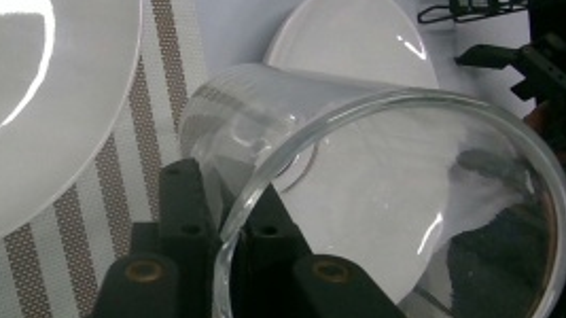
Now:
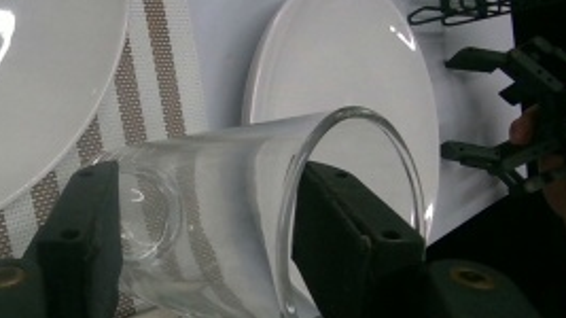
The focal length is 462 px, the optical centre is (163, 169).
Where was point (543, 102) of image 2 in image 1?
[554, 99]
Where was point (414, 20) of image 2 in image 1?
[424, 19]
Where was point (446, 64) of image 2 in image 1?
[456, 60]
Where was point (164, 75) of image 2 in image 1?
[176, 87]
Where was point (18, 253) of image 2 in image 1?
[42, 257]
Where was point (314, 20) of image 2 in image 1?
[322, 27]
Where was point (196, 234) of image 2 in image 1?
hidden
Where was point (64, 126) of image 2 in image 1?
[84, 142]
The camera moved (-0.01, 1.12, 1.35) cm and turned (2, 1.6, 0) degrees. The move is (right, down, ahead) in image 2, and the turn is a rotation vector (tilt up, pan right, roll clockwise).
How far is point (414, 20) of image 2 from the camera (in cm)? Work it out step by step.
Same point in image 1: (424, 19)
Lens distortion: small
Without the rotation = (424, 19) rotated by (-2, -1.6, 0) degrees = (405, 39)
Shift in y = 39 - 20 = 19 px
Pixels from centre = 39 - 169 = -130 px
Depth = (focal length * move down - pixels from centre * move ahead) / shift = (462 * 1.12 - (-130) * 1.35) / 19 = (517.44 - (-175.5)) / 19 = 692.94 / 19 = 36.5 cm
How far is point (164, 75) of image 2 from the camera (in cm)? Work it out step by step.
Same point in image 1: (176, 87)
Lens distortion: small
Without the rotation = (176, 87) rotated by (-2, -1.6, 0) degrees = (163, 104)
Shift in y = 104 - 75 = 29 px
Pixels from centre = 104 - 169 = -65 px
Depth = (focal length * move down - pixels from centre * move ahead) / shift = (462 * 1.12 - (-65) * 1.35) / 29 = (517.44 - (-87.75)) / 29 = 605.19 / 29 = 20.9 cm
